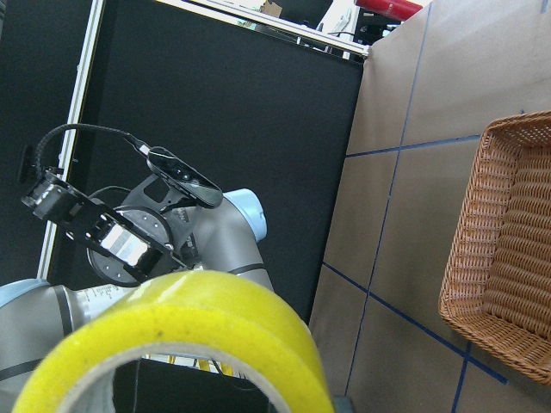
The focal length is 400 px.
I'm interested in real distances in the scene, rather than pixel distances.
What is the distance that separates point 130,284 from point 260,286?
1.029ft

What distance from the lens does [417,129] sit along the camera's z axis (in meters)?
1.006

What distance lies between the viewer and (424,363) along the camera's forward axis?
0.795 meters

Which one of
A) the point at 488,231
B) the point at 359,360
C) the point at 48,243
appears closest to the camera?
the point at 488,231

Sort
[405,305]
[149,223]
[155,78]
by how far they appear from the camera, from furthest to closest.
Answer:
[155,78] > [405,305] > [149,223]

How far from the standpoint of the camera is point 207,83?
136.7 cm

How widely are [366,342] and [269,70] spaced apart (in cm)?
94.8

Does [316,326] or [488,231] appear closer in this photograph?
[488,231]

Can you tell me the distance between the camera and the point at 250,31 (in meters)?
1.380

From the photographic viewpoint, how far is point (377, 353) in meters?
0.972

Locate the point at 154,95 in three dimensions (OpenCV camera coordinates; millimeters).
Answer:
(-409, -370, 1336)

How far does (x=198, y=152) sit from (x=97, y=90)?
0.377 metres

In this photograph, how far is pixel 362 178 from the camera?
126.7cm

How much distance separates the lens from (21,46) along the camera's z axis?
121.5cm

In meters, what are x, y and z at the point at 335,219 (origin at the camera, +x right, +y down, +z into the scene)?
(0.212, 0.053, 1.433)

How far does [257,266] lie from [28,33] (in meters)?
1.209

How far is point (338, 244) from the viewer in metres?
1.357

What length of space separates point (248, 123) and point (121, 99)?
1.397 ft

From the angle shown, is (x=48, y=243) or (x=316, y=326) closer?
(x=48, y=243)

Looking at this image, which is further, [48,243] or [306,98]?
[306,98]

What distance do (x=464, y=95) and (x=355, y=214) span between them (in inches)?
20.64

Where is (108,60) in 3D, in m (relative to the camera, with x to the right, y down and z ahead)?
(-0.548, -0.473, 1.300)

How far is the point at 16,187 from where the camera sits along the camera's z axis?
4.081ft
